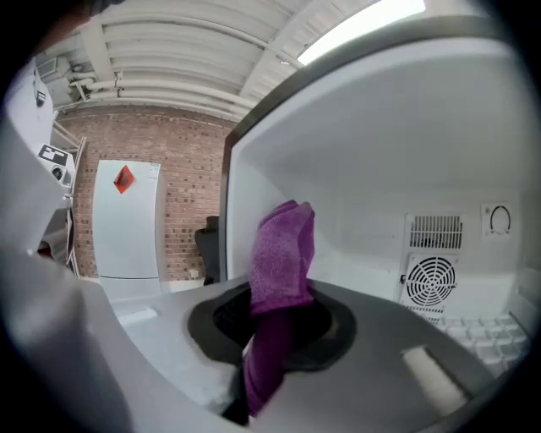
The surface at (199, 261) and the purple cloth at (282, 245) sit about 157.8 cm from each other.
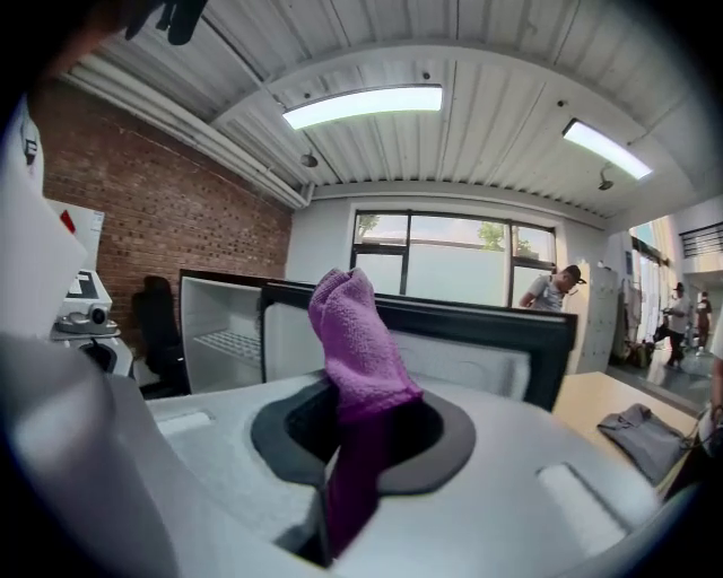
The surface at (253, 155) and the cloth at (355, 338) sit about 267.0 cm from each other.
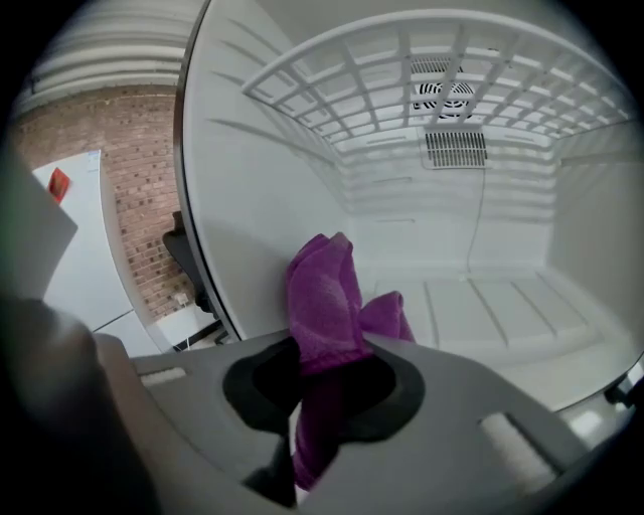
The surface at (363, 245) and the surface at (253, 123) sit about 20.9 cm from each other.
